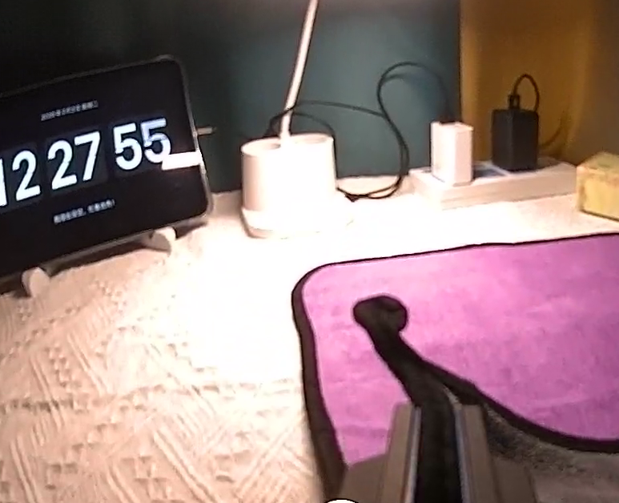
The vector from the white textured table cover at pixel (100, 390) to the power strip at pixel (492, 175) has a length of 42.2 cm.
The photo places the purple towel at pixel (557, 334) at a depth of 26.2 cm.
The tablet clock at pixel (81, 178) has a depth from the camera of 43.7 cm.
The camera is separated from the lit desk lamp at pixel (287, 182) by 47.4 cm.
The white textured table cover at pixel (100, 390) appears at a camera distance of 26.9 cm.
